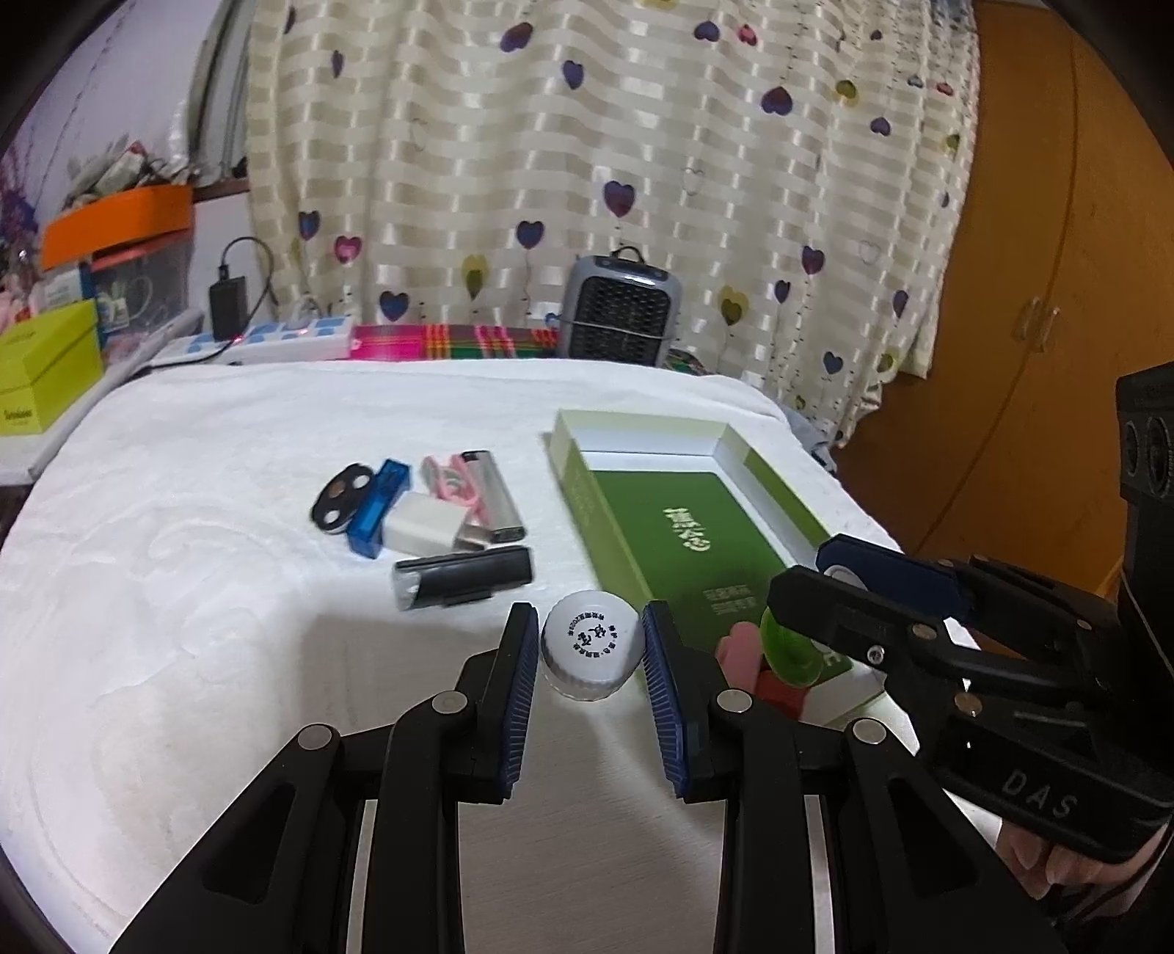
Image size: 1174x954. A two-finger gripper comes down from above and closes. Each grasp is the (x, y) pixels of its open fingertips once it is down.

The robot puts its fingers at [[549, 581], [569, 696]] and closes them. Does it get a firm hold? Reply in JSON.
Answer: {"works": false, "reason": "slips"}

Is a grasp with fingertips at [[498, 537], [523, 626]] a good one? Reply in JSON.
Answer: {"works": true}

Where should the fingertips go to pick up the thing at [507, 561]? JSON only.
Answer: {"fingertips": [[376, 599], [542, 564]]}

